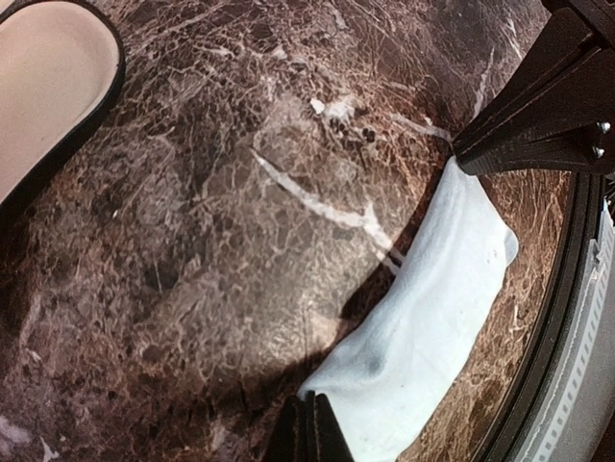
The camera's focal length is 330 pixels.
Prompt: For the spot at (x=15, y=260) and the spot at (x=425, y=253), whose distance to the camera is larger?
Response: spot at (x=425, y=253)

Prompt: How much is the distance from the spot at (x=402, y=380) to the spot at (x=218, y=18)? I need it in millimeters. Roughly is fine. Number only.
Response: 152

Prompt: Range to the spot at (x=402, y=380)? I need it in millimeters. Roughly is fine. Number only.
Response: 114

